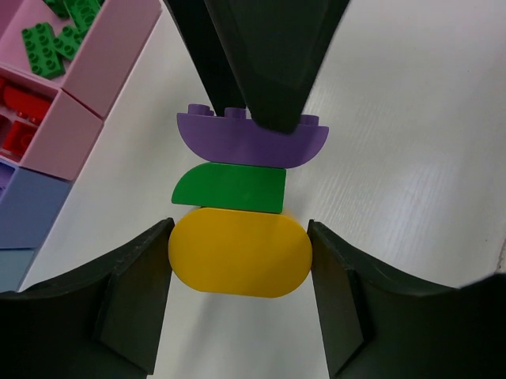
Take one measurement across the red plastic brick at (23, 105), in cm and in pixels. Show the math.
True size ≈ 2.4 cm
Edge pixels: (19, 116), (28, 93)
Size in pixels = √((28 − 19)² + (116 − 93)²) = 25 px
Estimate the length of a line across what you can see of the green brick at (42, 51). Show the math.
True size ≈ 3.0 cm
Edge pixels: (28, 56), (53, 48)
Size in pixels = √((53 − 28)² + (56 − 48)²) = 26 px
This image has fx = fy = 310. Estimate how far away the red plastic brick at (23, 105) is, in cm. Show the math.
Depth = focal length × true size / size in pixels = 310 × 2.4 / 25 = 29.8 cm
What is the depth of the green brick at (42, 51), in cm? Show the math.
Depth = focal length × true size / size in pixels = 310 × 3.0 / 26 = 35.8 cm
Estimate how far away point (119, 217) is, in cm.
31.2
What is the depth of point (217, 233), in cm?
13.3
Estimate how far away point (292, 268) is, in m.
0.136
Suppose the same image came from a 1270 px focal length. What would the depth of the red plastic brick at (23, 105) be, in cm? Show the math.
Depth = focal length × true size / size in pixels = 1270 × 2.4 / 25 = 121.9 cm
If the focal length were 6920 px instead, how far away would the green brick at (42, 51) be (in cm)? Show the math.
Depth = focal length × true size / size in pixels = 6920 × 3.0 / 26 = 798.5 cm
